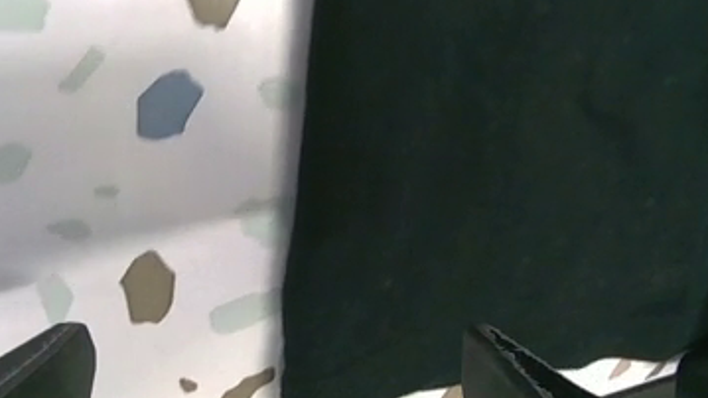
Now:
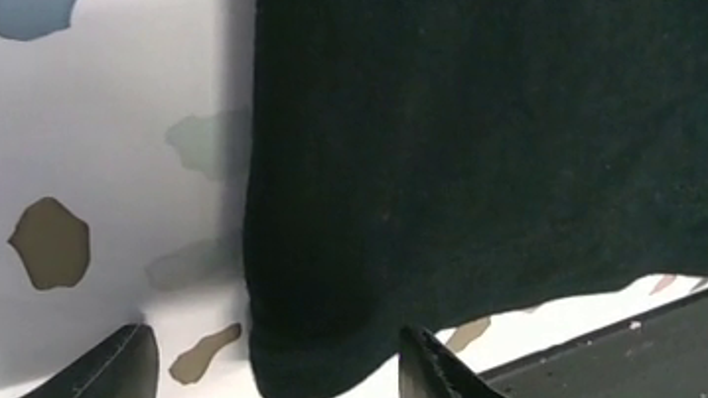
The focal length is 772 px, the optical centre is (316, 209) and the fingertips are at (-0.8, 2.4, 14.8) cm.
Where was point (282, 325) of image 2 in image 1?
[307, 363]
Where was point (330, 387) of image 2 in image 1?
out of view
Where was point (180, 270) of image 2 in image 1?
[235, 317]
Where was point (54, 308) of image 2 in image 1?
[143, 340]
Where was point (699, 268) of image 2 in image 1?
[646, 351]
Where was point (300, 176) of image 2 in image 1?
[327, 245]
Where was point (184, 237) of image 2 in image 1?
[240, 290]
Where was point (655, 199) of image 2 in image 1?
[599, 285]
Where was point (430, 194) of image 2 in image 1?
[421, 268]
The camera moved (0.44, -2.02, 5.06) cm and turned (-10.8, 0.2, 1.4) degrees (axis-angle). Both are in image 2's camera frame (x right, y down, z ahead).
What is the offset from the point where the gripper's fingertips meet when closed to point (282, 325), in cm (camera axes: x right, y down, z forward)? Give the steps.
Match in image 1: (307, 363)
Lens distortion: small
With the camera's turn undone = (307, 363) rotated by (10.8, -0.2, -1.4) degrees = (306, 216)
Disparity in y = 216 − 325 = -109 px
Pixels from centre = 216 − 209 = 7 px
Depth = (focal length × move down − pixels from centre × move ahead) ÷ disparity = (772 × (-2.02) − 7 × 5.06) ÷ (-109) = (-1559.44 − 35.42) ÷ (-109) = -1594.86 ÷ (-109) = 14.6 cm
Right of the camera = (x − centre x) × depth ÷ focal length = (282 − 316) × 14.6 ÷ 772 = -0.6 cm
Down from the camera = (y − centre y) × depth ÷ focal length = (325 − 209) × 14.6 ÷ 772 = 2.2 cm
From the fingertips = (right, down, depth) − fingertips = (-0.6, 2.2, 14.6) − (-0.8, 2.4, 14.8) = (0.2, -0.2, -0.2) cm
Between the fingers? yes
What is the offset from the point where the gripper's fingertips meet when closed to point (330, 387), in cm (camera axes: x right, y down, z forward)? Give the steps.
Match in image 1: out of view, so can't triangulate
Estimated depth ≈ 17.4 cm
Right of the camera = (x − centre x) × depth ÷ focal length = (330 − 316) × 17.4 ÷ 772 = 0.3 cm
Down from the camera = (y − centre y) × depth ÷ focal length = (387 − 209) × 17.4 ÷ 772 = 4.0 cm
From the fingertips = (right, down, depth) − fingertips = (0.3, 4.0, 17.4) − (-0.8, 2.4, 14.8) = (1.1, 1.6, 2.6) cm
Between the fingers? no
